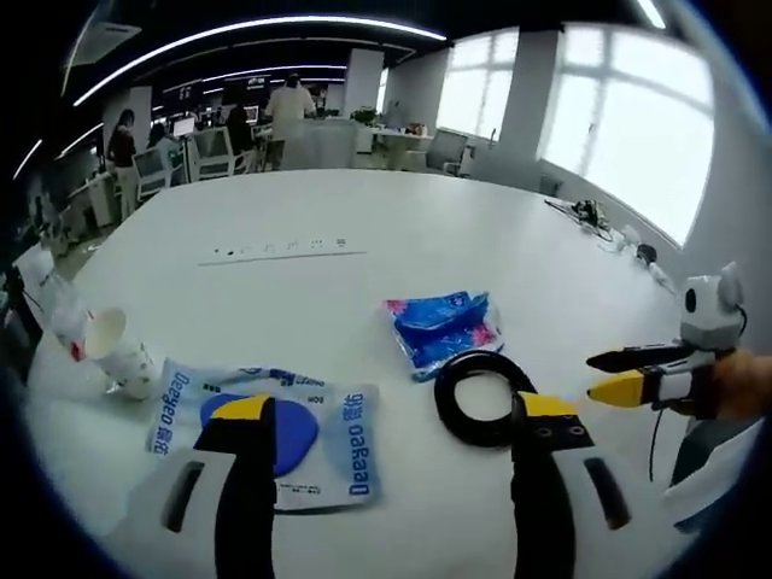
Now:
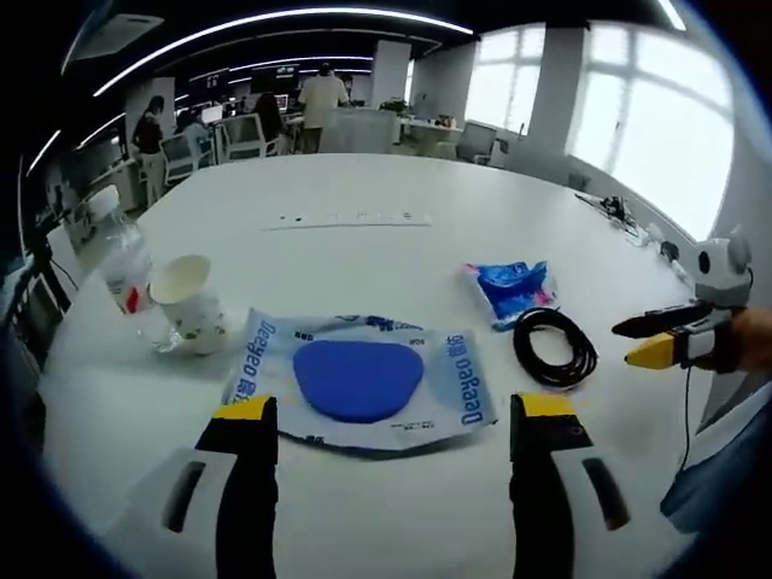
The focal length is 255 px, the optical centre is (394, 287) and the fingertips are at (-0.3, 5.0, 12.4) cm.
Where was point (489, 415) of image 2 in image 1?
[375, 489]
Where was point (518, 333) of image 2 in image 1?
[440, 383]
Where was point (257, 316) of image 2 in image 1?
[171, 368]
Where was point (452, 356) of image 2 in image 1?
[347, 420]
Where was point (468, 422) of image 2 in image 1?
[356, 493]
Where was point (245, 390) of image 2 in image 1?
[163, 437]
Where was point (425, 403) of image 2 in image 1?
[315, 466]
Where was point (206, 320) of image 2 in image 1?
[129, 371]
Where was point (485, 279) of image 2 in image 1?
[404, 322]
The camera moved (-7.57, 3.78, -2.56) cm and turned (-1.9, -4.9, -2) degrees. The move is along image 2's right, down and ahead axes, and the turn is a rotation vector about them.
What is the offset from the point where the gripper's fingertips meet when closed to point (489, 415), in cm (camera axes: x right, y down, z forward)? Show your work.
Match in image 1: (375, 489)
Lens distortion: too large to triangulate
Estimated depth ≈ 16.3 cm
Right of the camera ≈ 7.0 cm
Down from the camera ≈ 9.5 cm
Offset = (right, down, depth) - fingertips = (7.0, 9.5, 16.3) - (-0.3, 5.0, 12.4) = (7.3, 4.5, 3.9) cm
Between the fingers? no
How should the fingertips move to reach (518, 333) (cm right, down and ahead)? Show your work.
Match in image 1: (440, 383)
Lens distortion: too large to triangulate
Estimated depth ≈ 25.7 cm
Right of the camera ≈ 13.8 cm
Down from the camera ≈ 5.1 cm
Offset = (right, down, depth) - fingertips = (13.8, 5.1, 25.7) - (-0.3, 5.0, 12.4) = (14.1, 0.1, 13.3) cm
Between the fingers? no
